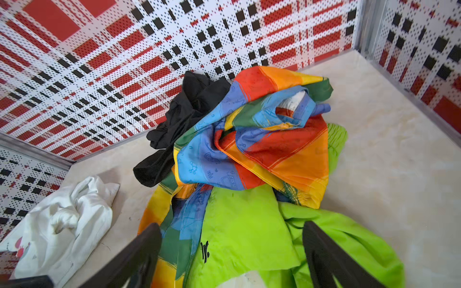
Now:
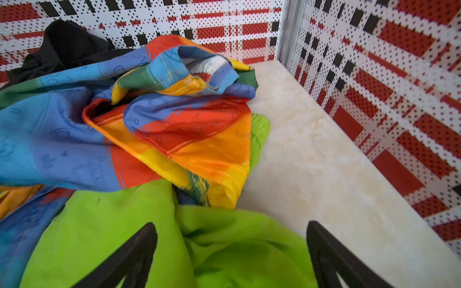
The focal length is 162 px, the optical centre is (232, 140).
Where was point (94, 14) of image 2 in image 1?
[197, 59]
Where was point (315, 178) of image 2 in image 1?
[398, 183]
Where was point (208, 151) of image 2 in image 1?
[295, 167]
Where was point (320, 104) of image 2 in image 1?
[416, 93]
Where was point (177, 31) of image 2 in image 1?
[253, 52]
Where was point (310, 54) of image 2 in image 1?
[400, 37]
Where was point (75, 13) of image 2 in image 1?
[188, 63]
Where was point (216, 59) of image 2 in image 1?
[296, 96]
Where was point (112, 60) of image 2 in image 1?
[224, 105]
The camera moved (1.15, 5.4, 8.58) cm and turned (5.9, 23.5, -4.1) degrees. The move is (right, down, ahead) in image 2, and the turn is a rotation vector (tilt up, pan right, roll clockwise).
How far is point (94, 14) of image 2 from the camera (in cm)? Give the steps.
Match in image 1: (197, 59)
Lens distortion: small, but non-square pixels can throw off triangulation
Estimated depth ≈ 33.1 cm
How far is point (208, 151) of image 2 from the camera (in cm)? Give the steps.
Match in image 1: (295, 167)
Lens distortion: small
Corrected for the turn = (295, 167) rotated by (-5.9, -23.5, 4.1) degrees = (224, 184)
Shift in y = 184 - 151 = 33 px
Pixels from centre = 184 - 140 = 44 px
Depth = (focal length · move down - pixels from centre · move ahead) / shift = (162 · 5.4 - 44 · 8.58) / 33 = (874.8 - 377.52) / 33 = 497.28 / 33 = 15.1 cm
